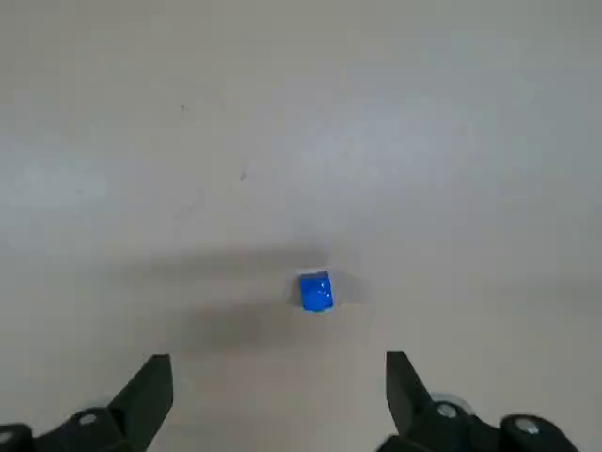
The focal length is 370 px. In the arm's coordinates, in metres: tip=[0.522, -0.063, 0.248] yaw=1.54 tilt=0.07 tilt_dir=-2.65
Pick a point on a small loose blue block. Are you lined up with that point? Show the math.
Small loose blue block: at (316, 292)
Going straight down, the gripper lands at: (303, 265)
Error right in the picture ≈ 0.014 m
Error up in the picture ≈ -0.020 m
Picture right, in the arm's axes = (cos(yaw), sin(yaw)) = (cos(1.54), sin(1.54)) = (0.031, 1.000)
Picture up, in the arm's axes = (-sin(yaw), cos(yaw)) = (-1.000, 0.031)
Move = error right × picture right + error up × picture up = 0.014 × (0.031, 1.000) + (-0.020) × (-1.000, 0.031) = (0.020, 0.013) m
New position = tip + move = (0.522, -0.063) + (0.020, 0.013) = (0.542, -0.050) m
Length of the move = √(0.020² + 0.013²) = 0.024 m
Lined up (within 0.02 m)? 0.024 ≥ 0.02, so no
